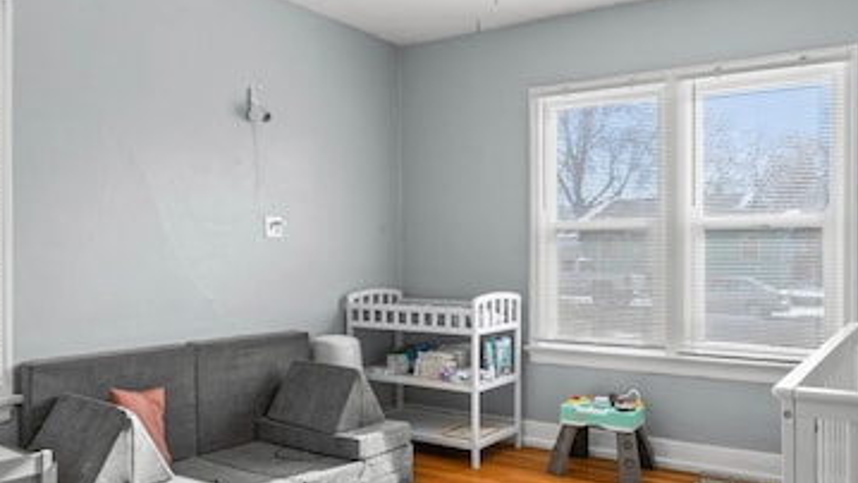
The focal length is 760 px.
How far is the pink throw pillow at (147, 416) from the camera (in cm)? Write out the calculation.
Edges: (109, 391), (171, 461)
Physical size: about 38.5 cm
Size in pixels = sqrt((171 - 109)^2 + (461 - 391)^2) = 94 px
Distance from the camera = focal length * physical size / size in pixels = 760 * 38.5 / 94 = 311.3 cm
